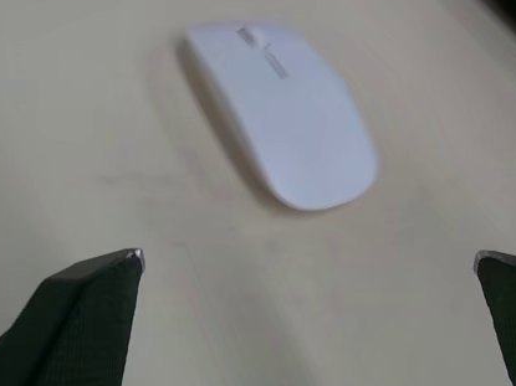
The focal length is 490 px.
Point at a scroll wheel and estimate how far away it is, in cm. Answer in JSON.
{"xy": [253, 35], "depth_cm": 24.2}
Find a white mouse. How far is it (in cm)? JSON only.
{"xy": [291, 109], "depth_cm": 21.8}
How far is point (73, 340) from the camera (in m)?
0.067
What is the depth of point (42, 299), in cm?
7.0
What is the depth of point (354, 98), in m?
0.246
